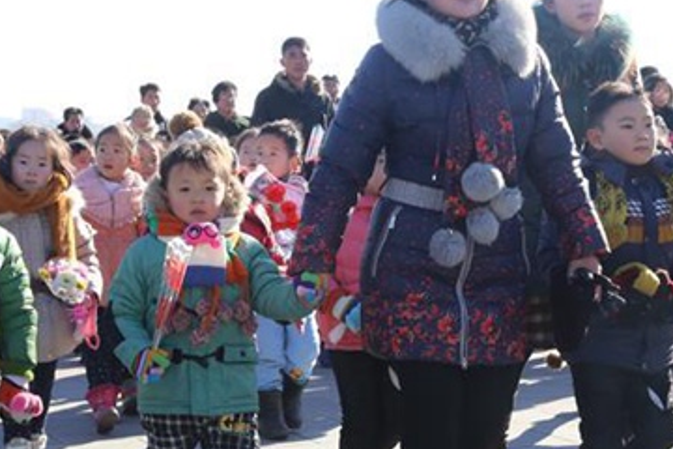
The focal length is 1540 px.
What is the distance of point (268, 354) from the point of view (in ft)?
26.0

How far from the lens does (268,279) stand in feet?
17.7

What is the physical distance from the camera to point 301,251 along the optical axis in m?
4.92

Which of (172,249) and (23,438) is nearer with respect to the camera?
(172,249)

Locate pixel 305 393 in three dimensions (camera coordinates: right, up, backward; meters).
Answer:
(-0.20, -1.09, -9.87)

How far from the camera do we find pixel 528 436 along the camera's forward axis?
8158 millimetres

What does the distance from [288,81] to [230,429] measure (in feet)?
22.8

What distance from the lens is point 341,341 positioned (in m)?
6.02

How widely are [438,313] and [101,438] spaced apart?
12.3 ft

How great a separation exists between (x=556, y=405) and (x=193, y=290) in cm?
434

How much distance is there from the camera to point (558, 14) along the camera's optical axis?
624cm

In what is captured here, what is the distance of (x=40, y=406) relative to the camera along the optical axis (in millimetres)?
5351

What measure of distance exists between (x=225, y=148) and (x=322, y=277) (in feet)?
3.22

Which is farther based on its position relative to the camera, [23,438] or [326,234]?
[23,438]

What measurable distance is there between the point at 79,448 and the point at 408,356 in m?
3.47

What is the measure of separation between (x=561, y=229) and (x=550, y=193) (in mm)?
126

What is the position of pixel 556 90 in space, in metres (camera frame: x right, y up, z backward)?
(0.76, 0.47, -5.38)

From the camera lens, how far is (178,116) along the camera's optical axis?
1044cm

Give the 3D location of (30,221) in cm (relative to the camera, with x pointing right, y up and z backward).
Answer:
(-144, 1, -726)

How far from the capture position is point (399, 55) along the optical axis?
499cm
